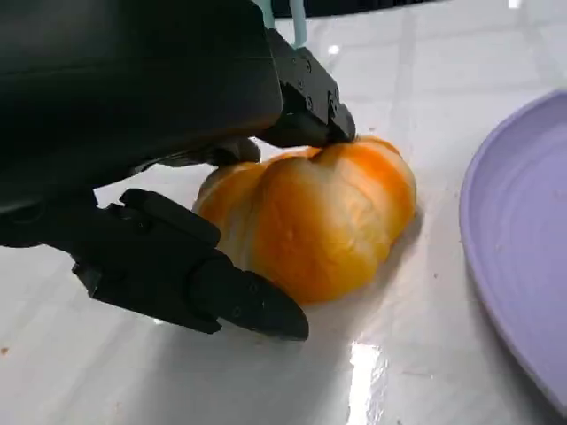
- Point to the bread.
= (310, 221)
